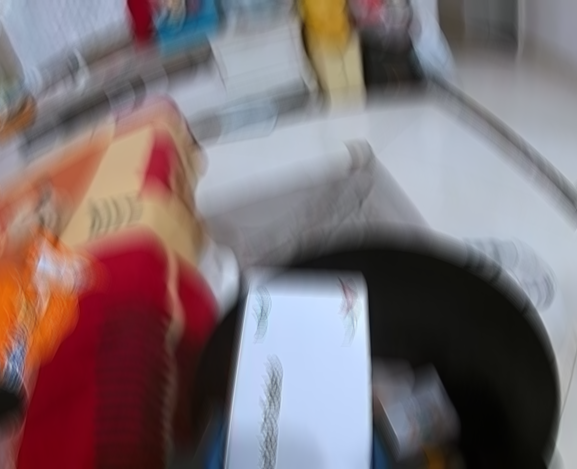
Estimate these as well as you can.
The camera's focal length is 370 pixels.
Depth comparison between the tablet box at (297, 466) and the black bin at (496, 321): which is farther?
The black bin.
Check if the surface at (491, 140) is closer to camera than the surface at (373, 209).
No.
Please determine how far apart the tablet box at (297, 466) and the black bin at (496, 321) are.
0.177 metres.
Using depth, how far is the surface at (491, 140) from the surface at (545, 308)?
0.982 metres.
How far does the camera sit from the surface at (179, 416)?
0.198 metres.
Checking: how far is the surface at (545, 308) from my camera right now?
0.517 metres.
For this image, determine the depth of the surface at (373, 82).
1.701 metres.
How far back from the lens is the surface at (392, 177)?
1.163 metres.
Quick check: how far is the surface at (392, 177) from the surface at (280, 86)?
0.842 metres.
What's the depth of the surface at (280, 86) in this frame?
1.707 metres.
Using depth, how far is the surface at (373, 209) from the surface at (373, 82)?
0.964 metres.
